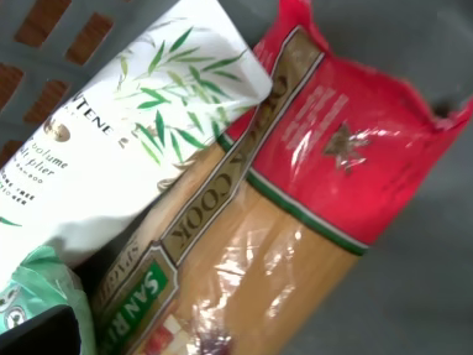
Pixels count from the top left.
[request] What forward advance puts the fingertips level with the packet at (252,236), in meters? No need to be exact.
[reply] 0.06 m.
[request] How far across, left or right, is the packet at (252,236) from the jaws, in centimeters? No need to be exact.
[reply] 1 cm left.
